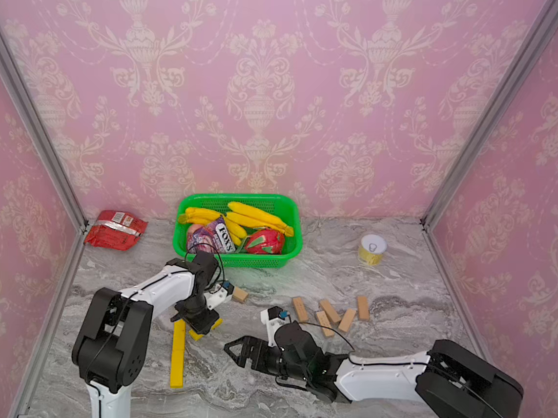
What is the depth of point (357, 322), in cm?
99.1
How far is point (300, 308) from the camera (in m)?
1.003
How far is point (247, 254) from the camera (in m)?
1.097
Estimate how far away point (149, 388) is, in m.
0.879
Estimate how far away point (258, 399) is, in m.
0.861
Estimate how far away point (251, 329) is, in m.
0.977
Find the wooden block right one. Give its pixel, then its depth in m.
(300, 309), 1.001 m
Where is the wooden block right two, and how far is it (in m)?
(332, 315), 0.991 m
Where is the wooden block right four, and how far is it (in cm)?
(363, 301), 103.1 cm
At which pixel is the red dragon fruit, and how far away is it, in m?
(267, 240), 1.058 m
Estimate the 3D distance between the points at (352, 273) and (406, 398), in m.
0.589
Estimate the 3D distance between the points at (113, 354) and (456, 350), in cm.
48.2
